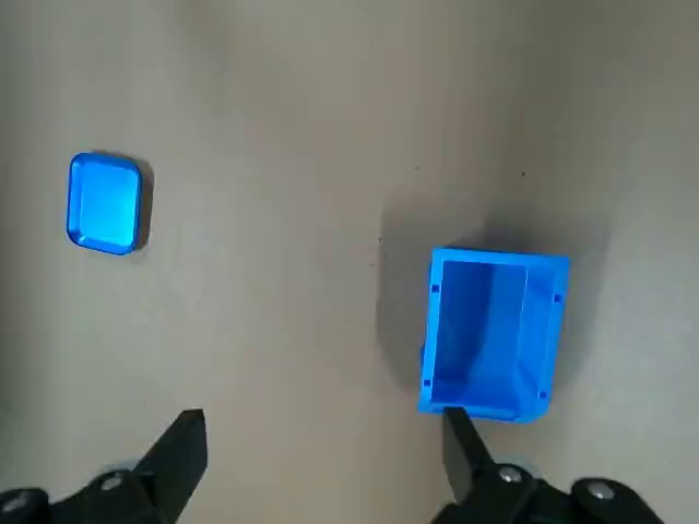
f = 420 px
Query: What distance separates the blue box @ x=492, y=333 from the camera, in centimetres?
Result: 44.3cm.
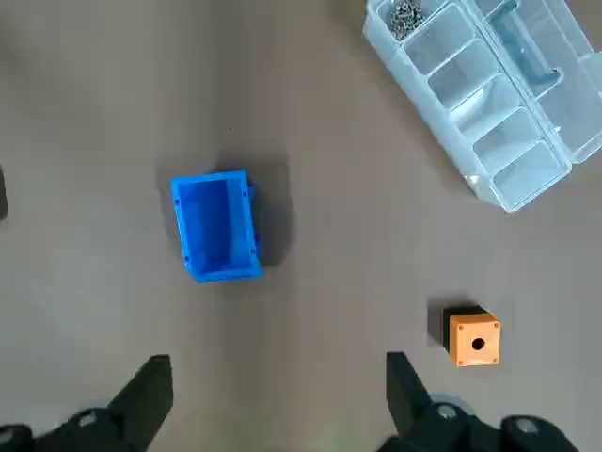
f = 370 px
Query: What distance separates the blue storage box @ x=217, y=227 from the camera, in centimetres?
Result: 62.6cm.
